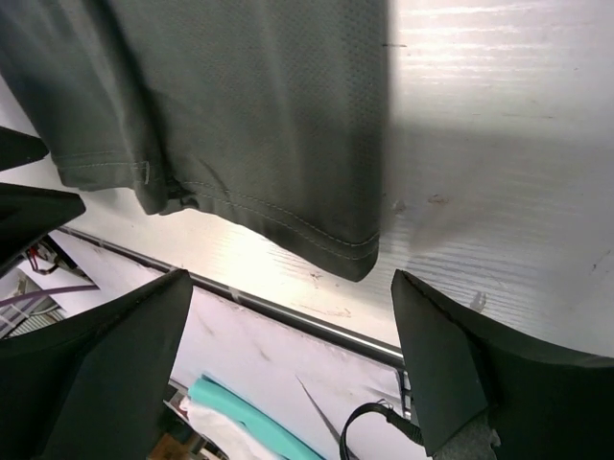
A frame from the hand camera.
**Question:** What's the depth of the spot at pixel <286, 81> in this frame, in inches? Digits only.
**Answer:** 4.7

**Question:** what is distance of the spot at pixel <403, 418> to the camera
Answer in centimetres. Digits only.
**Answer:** 24.3

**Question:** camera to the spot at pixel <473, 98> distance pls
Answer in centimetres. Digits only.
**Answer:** 9.5

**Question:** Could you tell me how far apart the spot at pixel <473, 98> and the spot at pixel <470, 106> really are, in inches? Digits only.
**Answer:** 0.1

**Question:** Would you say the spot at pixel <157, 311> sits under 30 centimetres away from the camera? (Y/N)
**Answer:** Y

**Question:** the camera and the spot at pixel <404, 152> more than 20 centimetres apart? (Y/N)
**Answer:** N

